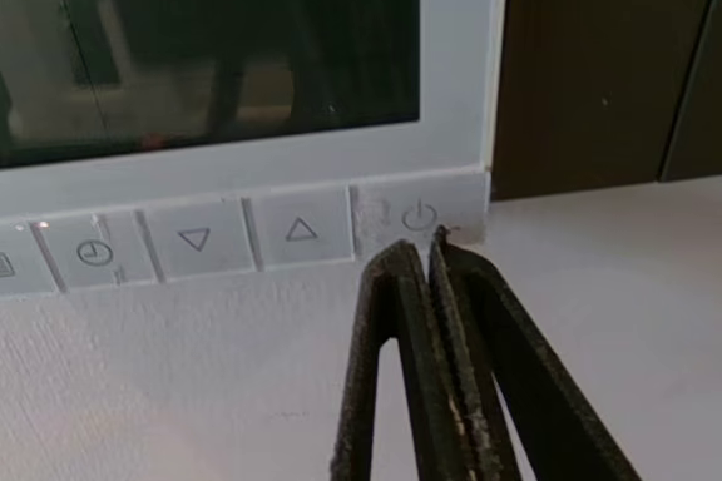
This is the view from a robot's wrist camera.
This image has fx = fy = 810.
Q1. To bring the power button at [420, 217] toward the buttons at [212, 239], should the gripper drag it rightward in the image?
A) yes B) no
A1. B

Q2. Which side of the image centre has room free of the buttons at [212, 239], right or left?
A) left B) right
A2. B

